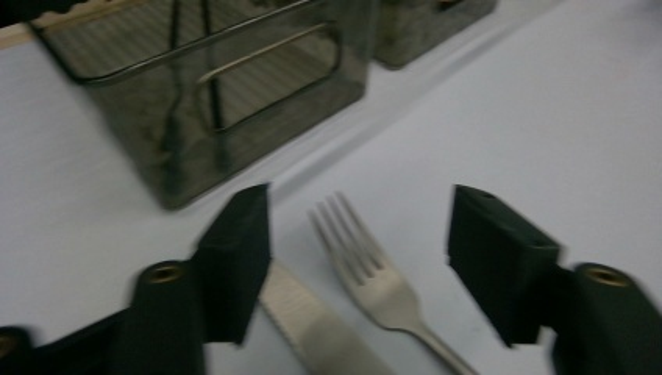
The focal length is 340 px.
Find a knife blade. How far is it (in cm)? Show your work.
Location: (313, 321)
Edge pixels: (296, 354), (335, 314)
Size in the image = sqrt((335 - 296)^2 + (354 - 314)^2) = 56 px
Real size: about 2.2 cm
Distance = focal length * real size / size in the image = 340 * 2.2 / 56 = 13.4 cm
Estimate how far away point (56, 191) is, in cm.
18.4
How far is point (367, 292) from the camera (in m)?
0.15
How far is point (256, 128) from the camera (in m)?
0.18
